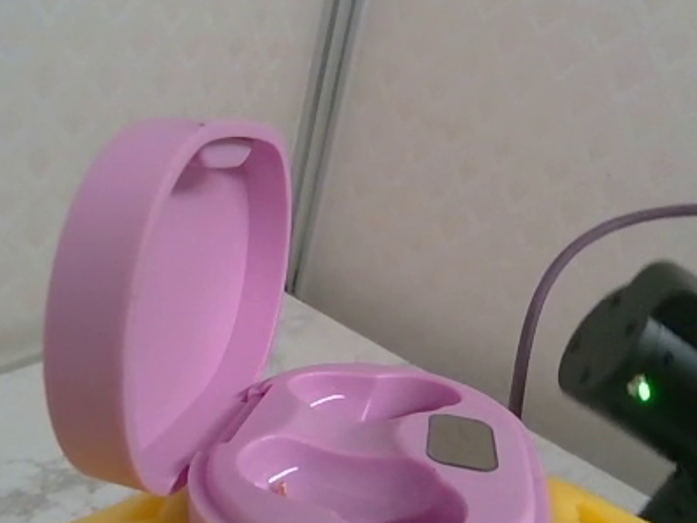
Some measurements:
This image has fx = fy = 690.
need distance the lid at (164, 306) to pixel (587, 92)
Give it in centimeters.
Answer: 70.9
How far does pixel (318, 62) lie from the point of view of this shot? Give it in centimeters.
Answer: 86.9
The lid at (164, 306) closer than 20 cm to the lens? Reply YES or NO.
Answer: YES.
